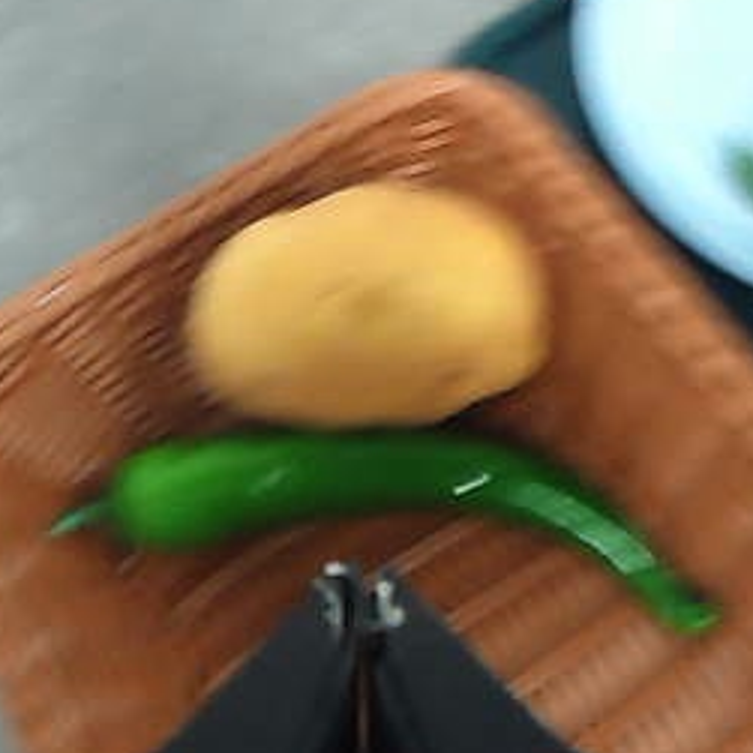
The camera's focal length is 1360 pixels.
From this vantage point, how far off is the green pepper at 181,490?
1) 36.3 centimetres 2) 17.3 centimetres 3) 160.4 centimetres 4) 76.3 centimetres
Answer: 1
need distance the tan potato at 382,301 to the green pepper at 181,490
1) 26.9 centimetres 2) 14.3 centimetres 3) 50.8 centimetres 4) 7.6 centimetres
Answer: 4
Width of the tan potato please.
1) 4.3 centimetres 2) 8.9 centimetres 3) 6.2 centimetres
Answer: 3
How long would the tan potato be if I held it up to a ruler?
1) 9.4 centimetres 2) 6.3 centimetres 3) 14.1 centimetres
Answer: 1
